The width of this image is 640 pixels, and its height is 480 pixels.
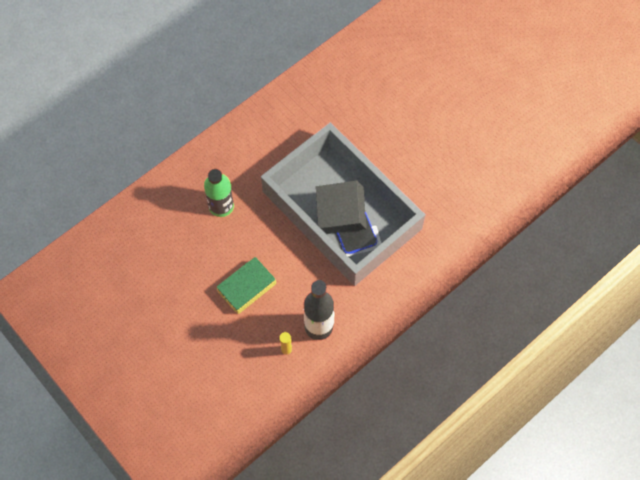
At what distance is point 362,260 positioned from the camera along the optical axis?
2.099 meters

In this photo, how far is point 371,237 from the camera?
7.179 ft

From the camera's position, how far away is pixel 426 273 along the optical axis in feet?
7.112

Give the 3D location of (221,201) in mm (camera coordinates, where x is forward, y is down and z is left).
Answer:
(2150, -81, 208)

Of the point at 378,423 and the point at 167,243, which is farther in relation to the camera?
the point at 378,423

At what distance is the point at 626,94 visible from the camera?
234.4cm

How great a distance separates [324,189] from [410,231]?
20.3 centimetres

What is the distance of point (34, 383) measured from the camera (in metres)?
2.978

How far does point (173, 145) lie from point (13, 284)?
1216 millimetres

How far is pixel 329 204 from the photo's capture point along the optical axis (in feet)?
7.045

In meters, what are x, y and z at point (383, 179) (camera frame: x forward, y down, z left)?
(2.173, -0.129, -0.136)

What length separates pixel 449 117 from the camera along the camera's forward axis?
7.612 ft

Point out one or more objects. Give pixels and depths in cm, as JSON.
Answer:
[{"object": "box", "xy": [341, 207], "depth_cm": 213.9}, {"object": "bottle", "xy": [318, 312], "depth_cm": 196.8}]

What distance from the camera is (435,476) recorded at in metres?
1.872

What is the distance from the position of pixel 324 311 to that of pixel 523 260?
4.326 ft

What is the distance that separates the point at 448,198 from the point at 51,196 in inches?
59.05

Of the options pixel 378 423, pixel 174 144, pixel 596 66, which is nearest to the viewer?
pixel 596 66

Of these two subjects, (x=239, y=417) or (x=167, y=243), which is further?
(x=167, y=243)
